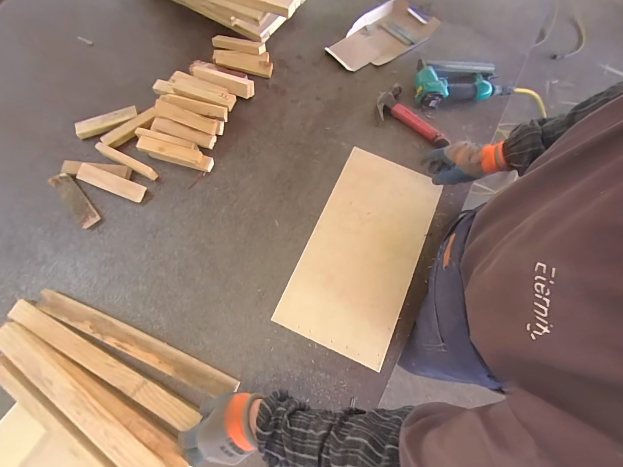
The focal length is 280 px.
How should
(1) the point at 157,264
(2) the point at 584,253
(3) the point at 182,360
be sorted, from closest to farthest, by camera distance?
(2) the point at 584,253 → (3) the point at 182,360 → (1) the point at 157,264

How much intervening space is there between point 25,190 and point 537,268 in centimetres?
103.6

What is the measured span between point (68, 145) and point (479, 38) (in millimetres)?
1176

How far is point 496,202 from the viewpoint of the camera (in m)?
0.36

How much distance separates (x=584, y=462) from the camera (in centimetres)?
15.9

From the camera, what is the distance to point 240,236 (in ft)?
2.14

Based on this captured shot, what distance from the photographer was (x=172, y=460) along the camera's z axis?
1.524 ft

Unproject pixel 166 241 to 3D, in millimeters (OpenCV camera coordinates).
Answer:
(-327, 18, 638)

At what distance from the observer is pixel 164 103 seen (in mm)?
694

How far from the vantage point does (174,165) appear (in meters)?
0.71

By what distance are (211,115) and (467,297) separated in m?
0.67

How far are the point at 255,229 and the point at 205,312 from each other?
20.7cm

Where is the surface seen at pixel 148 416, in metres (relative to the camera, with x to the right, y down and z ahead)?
(-0.287, 0.322, 0.497)

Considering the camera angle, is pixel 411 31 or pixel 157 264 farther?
pixel 411 31

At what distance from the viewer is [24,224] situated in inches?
26.27

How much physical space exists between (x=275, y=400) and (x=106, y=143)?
0.70m

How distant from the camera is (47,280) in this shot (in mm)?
602

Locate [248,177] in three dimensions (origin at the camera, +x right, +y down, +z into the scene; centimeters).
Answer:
(-15.3, -13.7, 68.8)

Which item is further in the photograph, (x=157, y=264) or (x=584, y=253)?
(x=157, y=264)

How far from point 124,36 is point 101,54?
0.08m

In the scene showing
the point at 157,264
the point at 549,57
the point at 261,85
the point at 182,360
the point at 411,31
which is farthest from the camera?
the point at 549,57

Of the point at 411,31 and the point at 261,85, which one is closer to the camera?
the point at 261,85

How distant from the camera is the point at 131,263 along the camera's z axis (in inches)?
23.92
